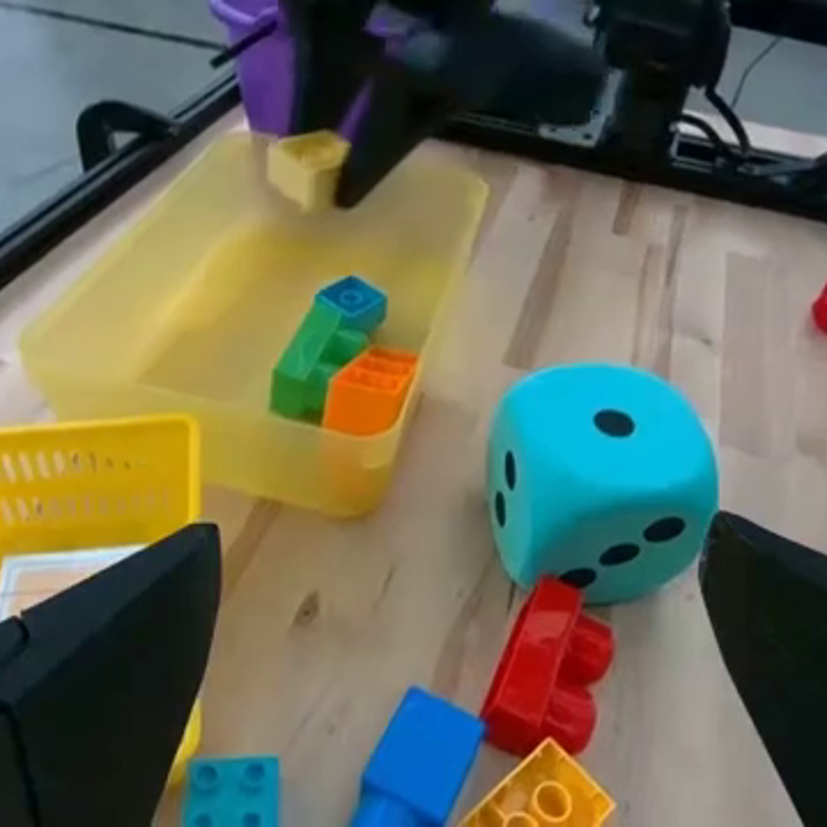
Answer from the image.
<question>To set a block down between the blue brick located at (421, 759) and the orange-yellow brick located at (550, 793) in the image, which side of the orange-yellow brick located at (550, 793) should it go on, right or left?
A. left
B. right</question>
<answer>A.</answer>
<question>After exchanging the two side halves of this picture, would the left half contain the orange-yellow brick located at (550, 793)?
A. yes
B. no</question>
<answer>A.</answer>
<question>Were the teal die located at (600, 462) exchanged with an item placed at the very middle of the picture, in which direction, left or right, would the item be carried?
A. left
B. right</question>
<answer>B.</answer>
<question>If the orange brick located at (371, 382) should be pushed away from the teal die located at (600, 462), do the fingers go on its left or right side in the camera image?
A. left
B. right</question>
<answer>B.</answer>
